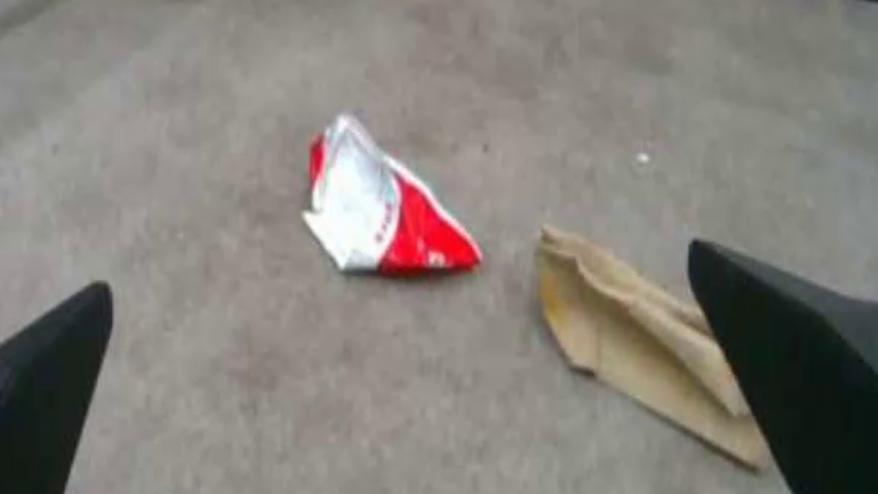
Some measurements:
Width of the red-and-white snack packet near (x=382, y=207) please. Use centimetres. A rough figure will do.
10 cm wide.
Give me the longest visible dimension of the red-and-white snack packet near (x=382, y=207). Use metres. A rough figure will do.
About 0.14 m.
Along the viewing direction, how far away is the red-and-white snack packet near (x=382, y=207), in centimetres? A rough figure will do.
It's about 58 cm away.
